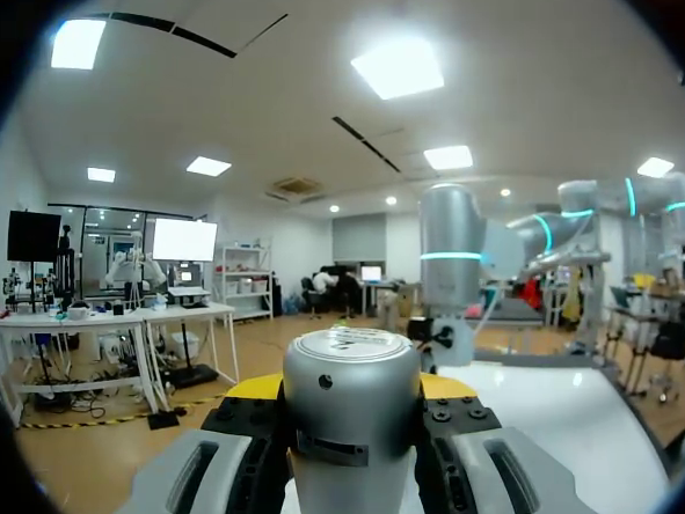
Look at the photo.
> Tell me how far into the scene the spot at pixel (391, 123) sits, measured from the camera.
Approximately 238.8 cm.
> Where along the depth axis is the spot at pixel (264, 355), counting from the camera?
Looks like 272.8 cm.
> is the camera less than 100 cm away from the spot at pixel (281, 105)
No.
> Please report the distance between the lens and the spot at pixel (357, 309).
554.3 cm from the camera.
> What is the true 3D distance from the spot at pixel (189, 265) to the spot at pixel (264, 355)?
144.6 cm or so.
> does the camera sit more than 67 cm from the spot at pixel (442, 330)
No.
